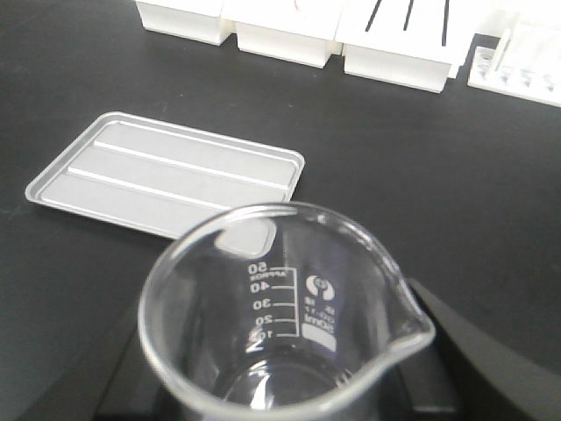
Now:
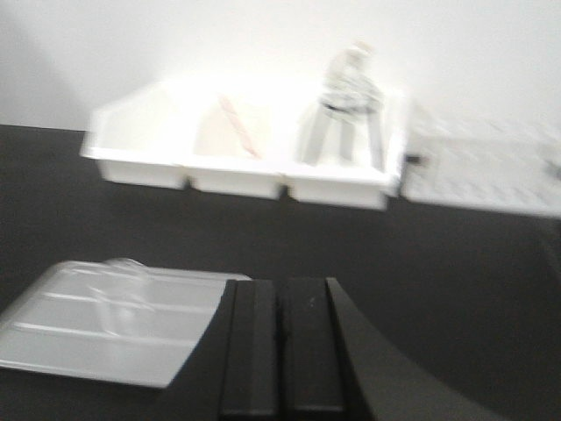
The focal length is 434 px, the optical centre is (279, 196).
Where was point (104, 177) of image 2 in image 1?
[144, 24]
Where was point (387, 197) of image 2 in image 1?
[445, 78]
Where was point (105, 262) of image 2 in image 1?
[150, 117]
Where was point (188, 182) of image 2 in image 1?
[229, 39]
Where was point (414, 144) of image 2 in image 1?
[486, 18]
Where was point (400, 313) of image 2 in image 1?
[442, 201]
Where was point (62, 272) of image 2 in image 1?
[111, 123]
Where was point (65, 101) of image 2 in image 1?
out of view
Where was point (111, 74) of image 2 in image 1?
out of view
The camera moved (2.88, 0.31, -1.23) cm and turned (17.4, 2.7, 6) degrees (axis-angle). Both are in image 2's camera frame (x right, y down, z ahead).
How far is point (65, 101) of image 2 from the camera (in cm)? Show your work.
Same point in image 1: out of view, so can't triangulate
Depth by eye ≈ 93.0 cm
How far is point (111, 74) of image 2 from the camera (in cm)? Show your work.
Same point in image 1: out of view, so can't triangulate
Depth by eye ≈ 87.0 cm
